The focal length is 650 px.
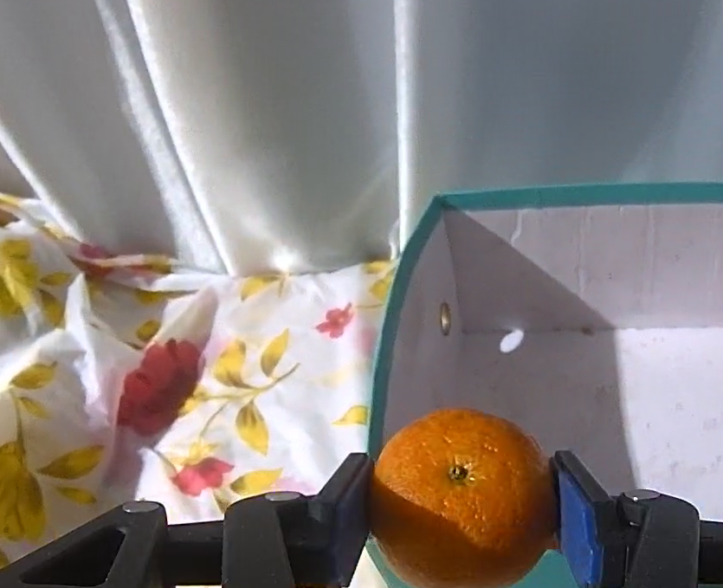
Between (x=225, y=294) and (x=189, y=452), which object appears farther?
(x=225, y=294)

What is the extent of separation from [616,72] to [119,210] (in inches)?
14.84

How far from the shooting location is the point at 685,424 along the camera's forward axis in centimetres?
32.1

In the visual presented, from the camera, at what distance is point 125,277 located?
501 millimetres

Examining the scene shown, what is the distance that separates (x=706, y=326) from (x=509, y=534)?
314 mm

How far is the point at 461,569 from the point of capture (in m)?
0.116

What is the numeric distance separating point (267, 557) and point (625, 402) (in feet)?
1.004

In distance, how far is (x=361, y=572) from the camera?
0.303 m

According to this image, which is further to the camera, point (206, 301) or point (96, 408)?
point (206, 301)

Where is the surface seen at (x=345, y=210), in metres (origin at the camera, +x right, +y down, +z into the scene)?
(-0.012, -0.059, 0.456)

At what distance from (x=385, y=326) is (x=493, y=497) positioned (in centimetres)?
16.4

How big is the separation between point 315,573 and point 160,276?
0.440m

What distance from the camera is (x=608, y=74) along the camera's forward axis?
38.3cm

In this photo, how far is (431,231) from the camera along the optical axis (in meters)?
0.341

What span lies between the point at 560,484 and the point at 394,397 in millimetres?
155

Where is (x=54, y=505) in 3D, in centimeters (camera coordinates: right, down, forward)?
(-19.0, 12.5, 34.9)

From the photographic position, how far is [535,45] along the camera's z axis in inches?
14.38

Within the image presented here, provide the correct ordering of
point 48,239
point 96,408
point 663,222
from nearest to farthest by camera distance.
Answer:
1. point 663,222
2. point 96,408
3. point 48,239

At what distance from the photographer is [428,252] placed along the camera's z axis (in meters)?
0.336

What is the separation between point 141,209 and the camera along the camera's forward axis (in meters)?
0.485

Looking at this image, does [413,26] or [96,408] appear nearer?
[413,26]

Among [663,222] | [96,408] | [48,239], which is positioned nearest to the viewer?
[663,222]

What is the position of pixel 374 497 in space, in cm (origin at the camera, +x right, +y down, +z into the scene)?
(0.2, 4.1, 12.7)
